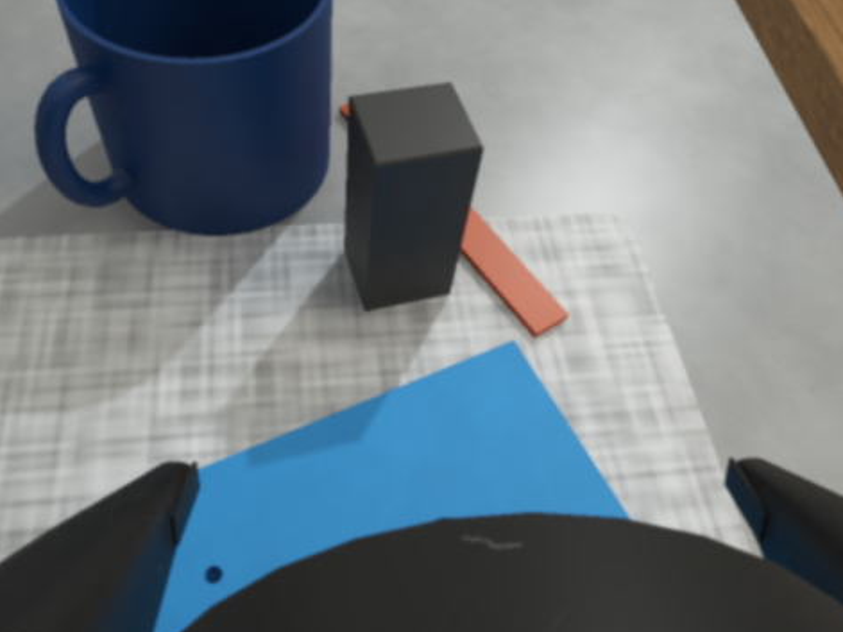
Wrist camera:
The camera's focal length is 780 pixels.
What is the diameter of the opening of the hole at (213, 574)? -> 5 millimeters.
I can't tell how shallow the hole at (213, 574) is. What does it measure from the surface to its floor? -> 7 millimeters.
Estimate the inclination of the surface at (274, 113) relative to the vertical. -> 0°.
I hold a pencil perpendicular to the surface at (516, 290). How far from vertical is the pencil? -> 1°.
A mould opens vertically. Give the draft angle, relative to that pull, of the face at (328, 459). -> 90°.
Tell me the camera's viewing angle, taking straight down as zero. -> 33°.
